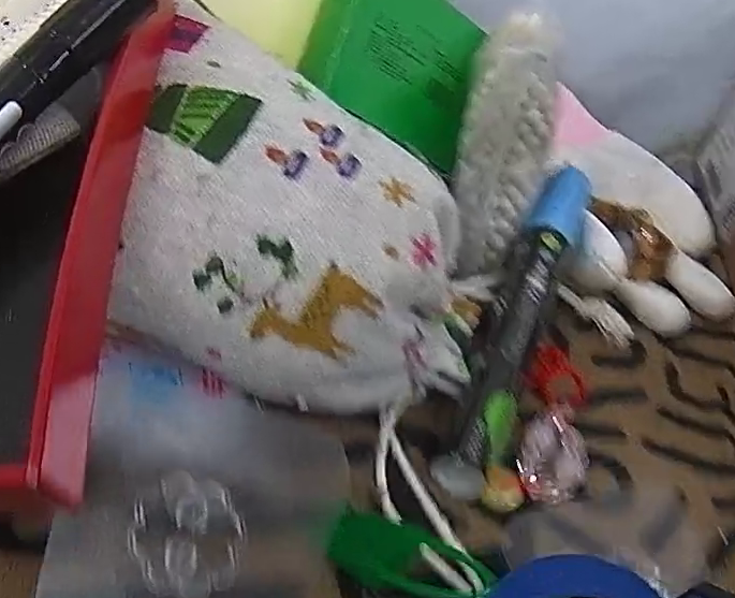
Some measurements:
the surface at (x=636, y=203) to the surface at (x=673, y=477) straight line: 0.138 m.
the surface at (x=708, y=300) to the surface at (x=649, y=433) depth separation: 0.054 m.
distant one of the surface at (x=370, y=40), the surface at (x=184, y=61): The surface at (x=370, y=40).
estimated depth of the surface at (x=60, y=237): 0.160 m.
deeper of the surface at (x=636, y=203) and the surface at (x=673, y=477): The surface at (x=636, y=203).
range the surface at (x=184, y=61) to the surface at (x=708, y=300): 0.207 m.
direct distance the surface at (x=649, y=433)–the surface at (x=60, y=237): 0.175 m.
